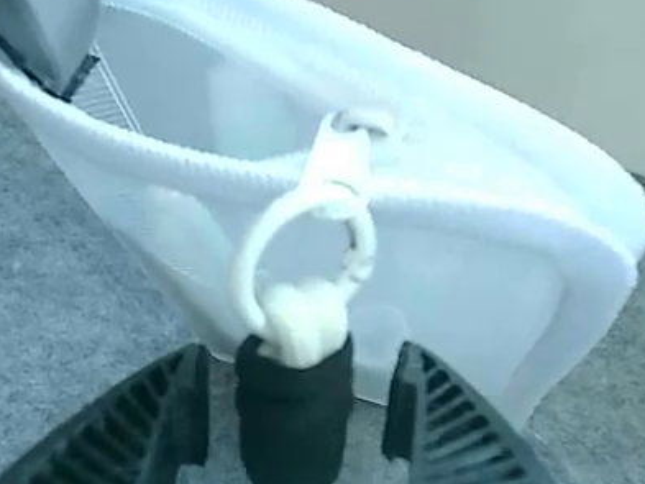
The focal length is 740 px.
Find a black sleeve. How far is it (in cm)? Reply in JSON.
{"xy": [296, 414], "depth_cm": 10.7}
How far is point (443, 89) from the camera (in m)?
0.107
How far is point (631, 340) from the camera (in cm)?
32.7
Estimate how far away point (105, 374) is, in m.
0.302
